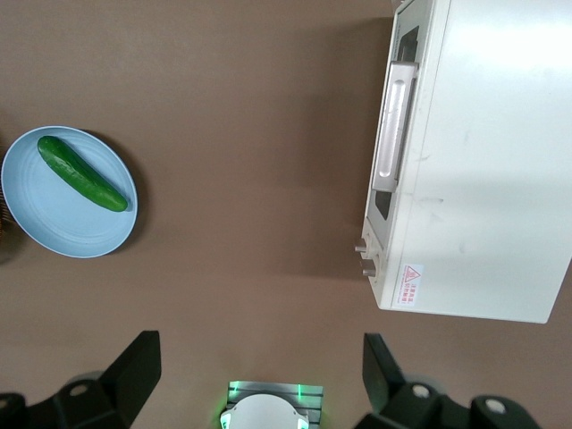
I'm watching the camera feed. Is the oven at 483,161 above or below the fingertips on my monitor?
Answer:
above
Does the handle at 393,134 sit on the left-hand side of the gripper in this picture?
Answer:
no
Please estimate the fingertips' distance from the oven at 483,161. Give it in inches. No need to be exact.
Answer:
12in
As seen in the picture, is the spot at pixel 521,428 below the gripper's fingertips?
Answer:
yes
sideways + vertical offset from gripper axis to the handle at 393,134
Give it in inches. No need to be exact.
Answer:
5in to the right, then 4in up
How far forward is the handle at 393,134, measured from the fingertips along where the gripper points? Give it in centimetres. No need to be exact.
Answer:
22cm
